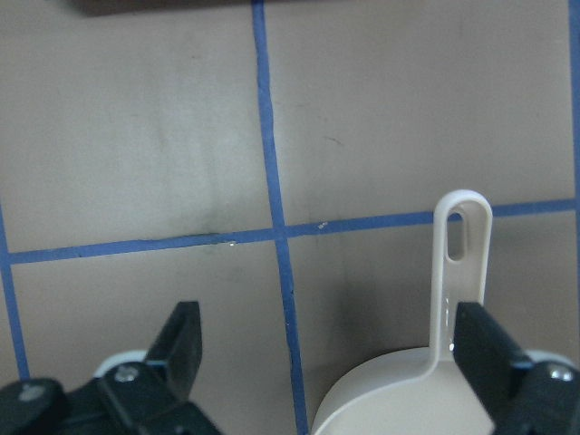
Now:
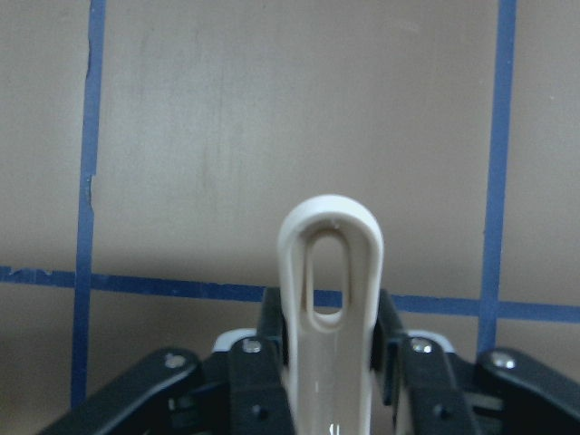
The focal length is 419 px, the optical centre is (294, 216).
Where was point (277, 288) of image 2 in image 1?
on the gripper
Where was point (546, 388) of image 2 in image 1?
on the gripper
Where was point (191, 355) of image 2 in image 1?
on the gripper
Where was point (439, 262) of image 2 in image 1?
out of view
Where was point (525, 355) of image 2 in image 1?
on the gripper
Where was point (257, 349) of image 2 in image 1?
on the gripper
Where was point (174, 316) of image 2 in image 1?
out of view
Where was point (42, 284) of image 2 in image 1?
out of view
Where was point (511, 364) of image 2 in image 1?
on the gripper
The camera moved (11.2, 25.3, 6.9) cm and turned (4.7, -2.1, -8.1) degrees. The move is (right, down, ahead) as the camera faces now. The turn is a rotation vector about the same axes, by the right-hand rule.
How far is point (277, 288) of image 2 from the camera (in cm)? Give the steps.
In image 1: it moves with the camera, so can't triangulate
Estimated depth ~ 14.8 cm
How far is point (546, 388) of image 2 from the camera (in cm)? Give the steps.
In image 1: it moves with the camera, so can't triangulate
Estimated depth ~ 9.3 cm
